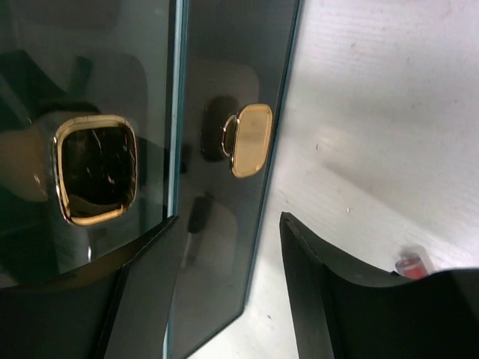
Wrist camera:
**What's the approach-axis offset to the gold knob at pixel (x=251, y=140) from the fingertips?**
4 centimeters.

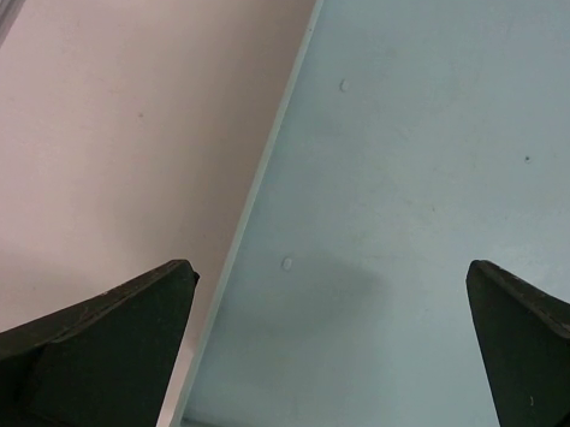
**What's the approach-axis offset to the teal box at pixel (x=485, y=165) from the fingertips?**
7 centimeters.

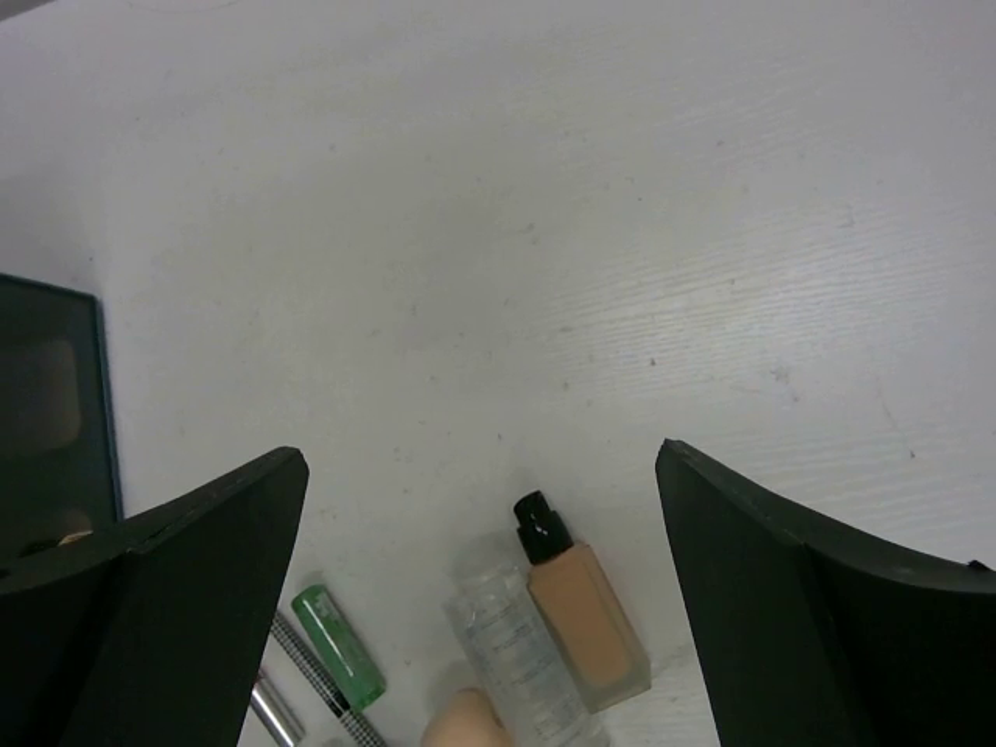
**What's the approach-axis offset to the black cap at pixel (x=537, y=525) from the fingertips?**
5 centimeters.

